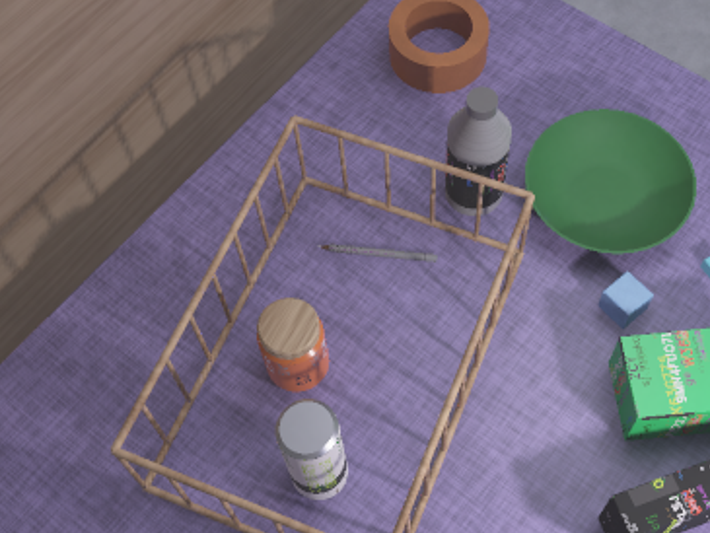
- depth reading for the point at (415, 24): 1191 mm
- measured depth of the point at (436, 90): 1165 mm
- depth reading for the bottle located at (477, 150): 989 mm
